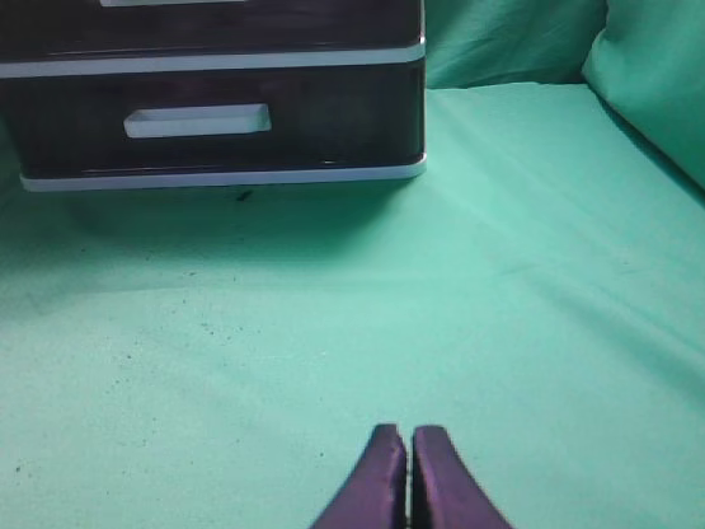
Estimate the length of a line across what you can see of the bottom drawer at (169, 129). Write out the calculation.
True size ≈ 31.7 cm
Endpoints: (11, 136), (423, 118)
Size in the image = √((423 - 11)² + (136 - 118)²) = 412 px
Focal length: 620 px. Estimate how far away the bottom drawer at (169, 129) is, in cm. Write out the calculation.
Depth = focal length · true size / size in the image = 620 · 31.7 / 412 = 47.7 cm
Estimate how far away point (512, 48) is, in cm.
66.5
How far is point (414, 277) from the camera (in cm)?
40.9
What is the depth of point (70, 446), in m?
0.308
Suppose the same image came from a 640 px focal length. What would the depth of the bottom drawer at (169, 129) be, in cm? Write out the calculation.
Depth = focal length · true size / size in the image = 640 · 31.7 / 412 = 49.2 cm
